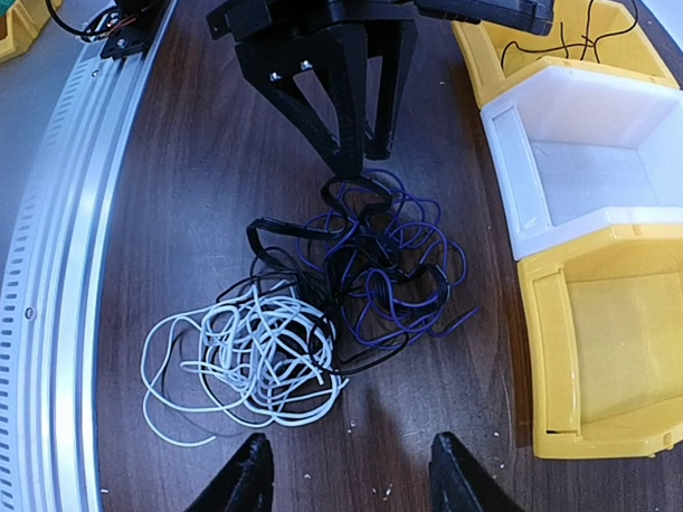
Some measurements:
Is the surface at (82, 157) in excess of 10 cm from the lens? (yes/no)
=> yes
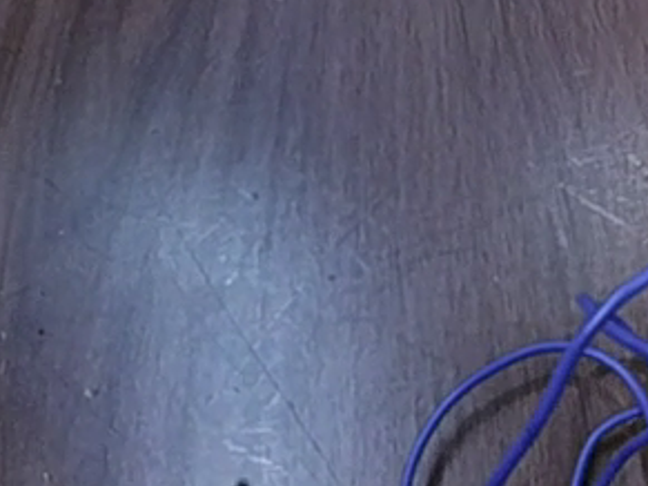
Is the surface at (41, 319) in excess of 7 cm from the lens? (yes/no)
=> yes
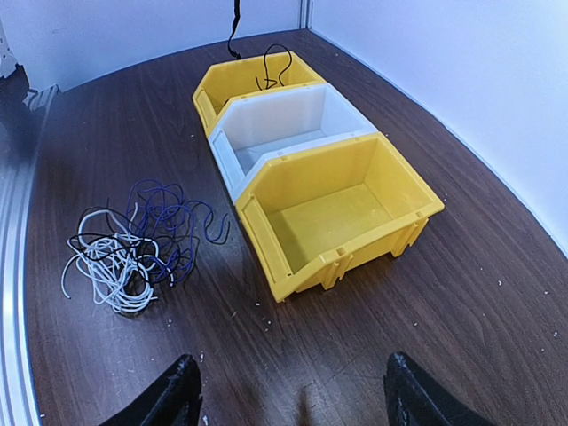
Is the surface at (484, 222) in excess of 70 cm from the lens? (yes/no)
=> no
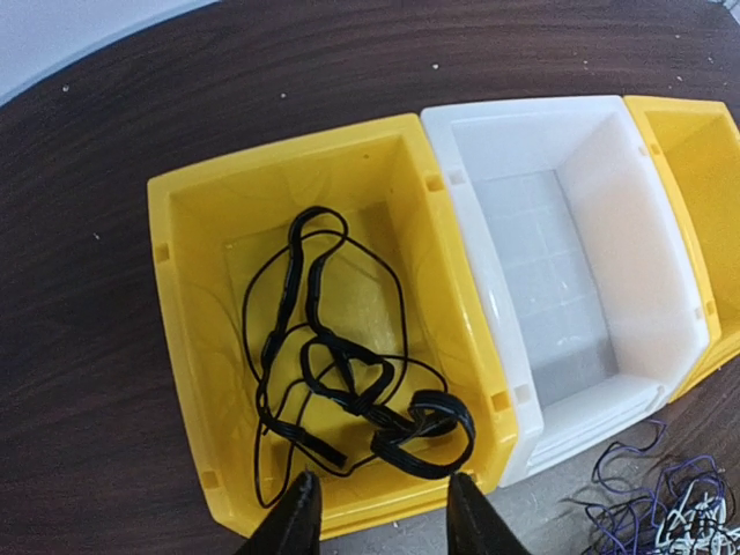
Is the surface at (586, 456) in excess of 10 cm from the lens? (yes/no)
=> yes
